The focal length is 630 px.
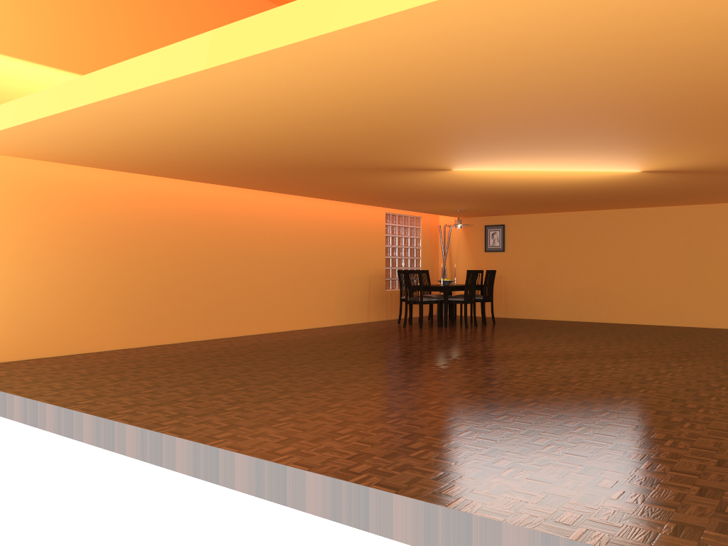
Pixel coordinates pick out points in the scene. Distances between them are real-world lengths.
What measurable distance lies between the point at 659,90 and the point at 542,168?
2.48 metres

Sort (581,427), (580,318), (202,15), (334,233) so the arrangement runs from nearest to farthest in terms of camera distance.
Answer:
(581,427) → (202,15) → (334,233) → (580,318)

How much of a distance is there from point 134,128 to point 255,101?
43.6 inches

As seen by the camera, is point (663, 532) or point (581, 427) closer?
point (663, 532)

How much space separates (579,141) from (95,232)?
14.7 feet

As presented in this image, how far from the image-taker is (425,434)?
3073 mm

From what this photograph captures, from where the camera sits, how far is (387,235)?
1007cm

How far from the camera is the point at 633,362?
216 inches

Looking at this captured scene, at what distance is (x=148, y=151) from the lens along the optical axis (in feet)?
15.9

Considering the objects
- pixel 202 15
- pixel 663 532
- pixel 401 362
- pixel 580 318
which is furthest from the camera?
pixel 580 318

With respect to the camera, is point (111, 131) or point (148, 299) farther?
point (148, 299)

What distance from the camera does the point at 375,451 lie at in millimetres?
2771

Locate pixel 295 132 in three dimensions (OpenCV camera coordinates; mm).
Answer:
(-457, -935, 4197)

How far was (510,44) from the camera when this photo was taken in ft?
8.38

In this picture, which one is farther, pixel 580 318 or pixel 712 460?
pixel 580 318

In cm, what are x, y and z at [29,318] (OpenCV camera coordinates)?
(-298, 40, 562)

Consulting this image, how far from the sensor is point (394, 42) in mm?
2532

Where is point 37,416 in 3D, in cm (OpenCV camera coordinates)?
(-199, 88, 384)

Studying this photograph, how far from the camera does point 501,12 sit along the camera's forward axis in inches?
88.1

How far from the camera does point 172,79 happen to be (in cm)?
304

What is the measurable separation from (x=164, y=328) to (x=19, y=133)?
2.96 m

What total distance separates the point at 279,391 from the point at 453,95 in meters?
2.16

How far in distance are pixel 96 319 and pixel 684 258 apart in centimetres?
769
